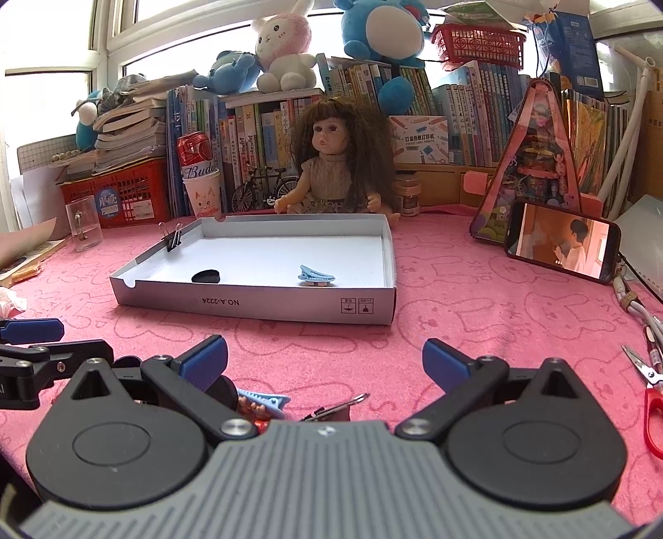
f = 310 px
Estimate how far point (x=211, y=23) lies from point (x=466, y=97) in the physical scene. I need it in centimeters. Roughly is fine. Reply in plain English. The distance from point (x=466, y=97) to point (x=211, y=23) is 71cm.
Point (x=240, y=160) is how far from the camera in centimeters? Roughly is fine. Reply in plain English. Point (x=240, y=160) sits 62cm from the camera.
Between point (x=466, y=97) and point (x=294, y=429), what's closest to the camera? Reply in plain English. Of the two, point (x=466, y=97) and point (x=294, y=429), the one nearest the camera is point (x=294, y=429).
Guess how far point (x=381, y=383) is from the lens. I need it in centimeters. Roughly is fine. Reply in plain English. The photo places point (x=381, y=383) at a depth of 20cm.
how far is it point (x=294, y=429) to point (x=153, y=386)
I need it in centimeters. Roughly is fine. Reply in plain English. The direct distance between point (x=294, y=429) and point (x=153, y=386) works out to 4cm.
